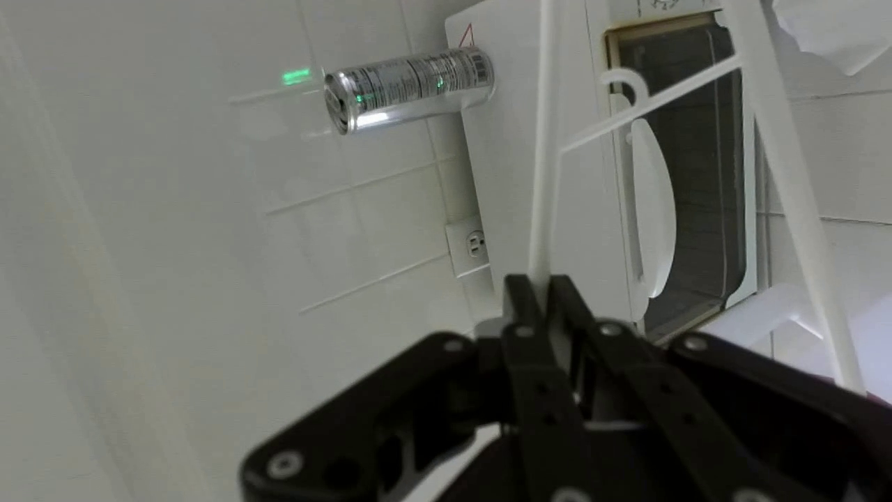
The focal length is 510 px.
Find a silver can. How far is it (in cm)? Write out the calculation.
Pixel: (394, 91)
Edges: (327, 105), (492, 71)
Apparent span = sqrt((492 - 327)**2 + (105 - 71)**2) = 168 px
True span ~ 16.1 cm
Distance = focal length * true span / apparent span = 510 * 16.1 / 168 = 48.9 cm
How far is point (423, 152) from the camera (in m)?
0.603
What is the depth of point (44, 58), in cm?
43.4
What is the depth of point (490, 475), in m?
0.085
